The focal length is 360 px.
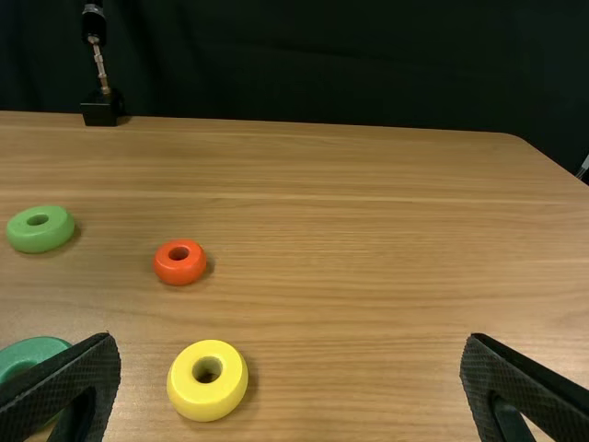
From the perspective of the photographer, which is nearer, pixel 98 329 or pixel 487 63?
pixel 98 329

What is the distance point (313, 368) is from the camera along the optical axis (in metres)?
0.245

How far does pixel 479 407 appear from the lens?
0.279 ft

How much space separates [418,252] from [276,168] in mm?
214

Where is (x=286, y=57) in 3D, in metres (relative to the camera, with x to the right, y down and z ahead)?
(-0.004, -0.303, 0.653)

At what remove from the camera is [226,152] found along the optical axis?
49.9 cm

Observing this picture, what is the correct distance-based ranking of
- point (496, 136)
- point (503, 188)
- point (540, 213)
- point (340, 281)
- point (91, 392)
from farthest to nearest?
point (496, 136) > point (503, 188) > point (540, 213) > point (340, 281) > point (91, 392)

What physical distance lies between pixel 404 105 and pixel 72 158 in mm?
580

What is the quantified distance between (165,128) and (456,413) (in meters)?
0.516

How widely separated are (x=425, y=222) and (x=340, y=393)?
0.763ft

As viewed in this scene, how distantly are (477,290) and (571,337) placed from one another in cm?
7.4

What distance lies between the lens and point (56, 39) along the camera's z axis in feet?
2.073

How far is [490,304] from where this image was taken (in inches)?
11.99

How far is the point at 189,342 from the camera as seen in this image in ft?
0.837

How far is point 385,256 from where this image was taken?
0.345m

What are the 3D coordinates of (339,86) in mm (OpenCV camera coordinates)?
(96, -261, 680)

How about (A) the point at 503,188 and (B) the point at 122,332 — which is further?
(A) the point at 503,188

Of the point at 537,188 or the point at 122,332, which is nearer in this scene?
the point at 122,332

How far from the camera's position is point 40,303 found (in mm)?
272

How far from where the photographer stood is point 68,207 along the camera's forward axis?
37.2 cm

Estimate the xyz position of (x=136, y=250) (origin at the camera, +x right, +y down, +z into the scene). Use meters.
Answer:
(-0.140, 0.025, 0.328)

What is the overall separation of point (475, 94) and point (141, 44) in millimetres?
635

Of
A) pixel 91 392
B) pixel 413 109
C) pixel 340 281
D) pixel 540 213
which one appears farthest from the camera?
pixel 413 109
